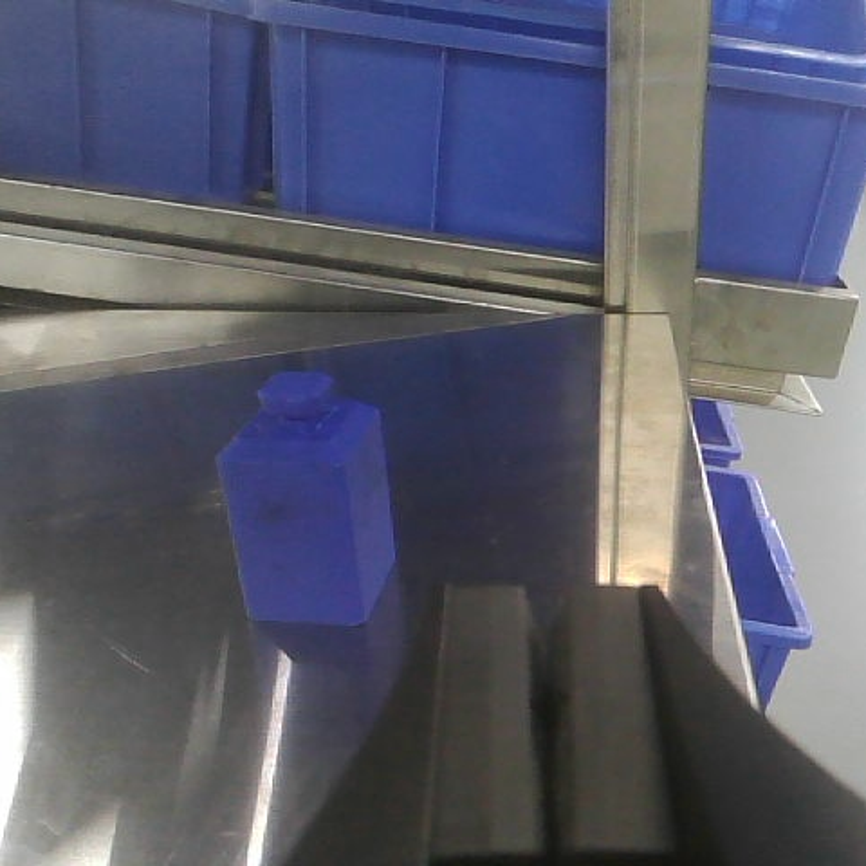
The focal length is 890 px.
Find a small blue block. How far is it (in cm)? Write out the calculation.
Position in the image: (304, 468)
Endpoints: (293, 374), (318, 624)
Size in pixels = √((318 - 293)² + (624 - 374)²) = 251 px
Physical size ≈ 9.0 cm
Depth = focal length · physical size / size in pixels = 890 · 9.0 / 251 = 31.9 cm
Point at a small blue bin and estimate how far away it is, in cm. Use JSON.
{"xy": [720, 446], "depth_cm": 128.4}
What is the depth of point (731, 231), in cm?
65.7
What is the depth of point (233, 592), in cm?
34.4
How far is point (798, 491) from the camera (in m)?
1.835
